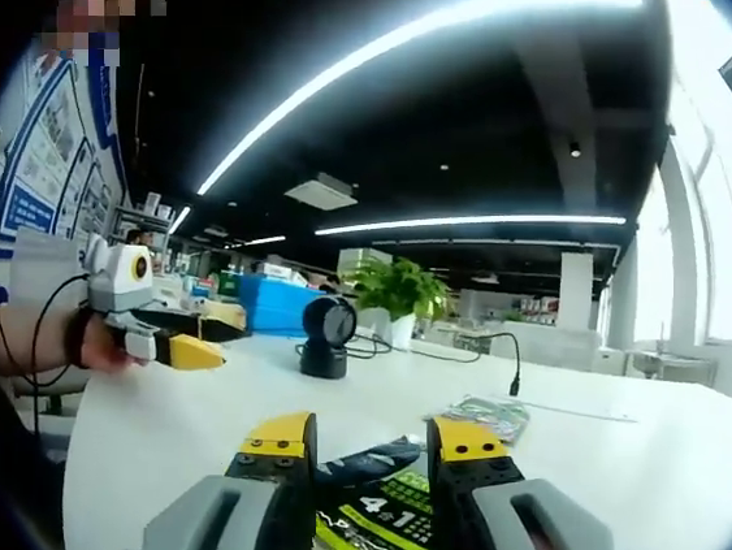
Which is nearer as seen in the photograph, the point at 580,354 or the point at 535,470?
the point at 535,470

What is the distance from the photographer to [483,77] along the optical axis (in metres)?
1.726

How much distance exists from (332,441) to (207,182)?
5.373 m

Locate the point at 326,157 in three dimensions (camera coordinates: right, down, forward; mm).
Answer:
(-539, -1574, 3460)

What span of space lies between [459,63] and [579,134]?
4.480 feet

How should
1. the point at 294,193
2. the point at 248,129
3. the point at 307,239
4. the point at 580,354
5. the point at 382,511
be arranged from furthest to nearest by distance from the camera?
the point at 307,239 → the point at 294,193 → the point at 248,129 → the point at 580,354 → the point at 382,511

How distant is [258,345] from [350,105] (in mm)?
2677

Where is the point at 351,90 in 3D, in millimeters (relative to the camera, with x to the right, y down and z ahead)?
(-168, -1788, 2237)

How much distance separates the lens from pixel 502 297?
16.254ft

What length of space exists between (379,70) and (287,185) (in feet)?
9.221

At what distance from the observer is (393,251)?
5.560 m

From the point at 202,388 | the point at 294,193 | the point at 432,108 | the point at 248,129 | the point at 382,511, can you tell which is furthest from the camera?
the point at 294,193

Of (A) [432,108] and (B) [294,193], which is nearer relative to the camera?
(A) [432,108]

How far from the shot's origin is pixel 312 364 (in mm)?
424

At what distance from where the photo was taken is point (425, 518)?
0.350 ft

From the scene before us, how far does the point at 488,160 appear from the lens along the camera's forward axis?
278.5cm

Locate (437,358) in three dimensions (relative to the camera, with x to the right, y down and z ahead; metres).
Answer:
(0.215, 0.252, 0.790)

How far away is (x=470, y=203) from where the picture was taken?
379.8cm

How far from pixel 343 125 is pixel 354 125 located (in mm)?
120

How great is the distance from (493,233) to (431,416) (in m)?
4.746

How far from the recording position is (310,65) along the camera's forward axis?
195.0cm

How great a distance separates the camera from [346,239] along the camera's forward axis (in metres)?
5.584

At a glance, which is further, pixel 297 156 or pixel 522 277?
pixel 522 277
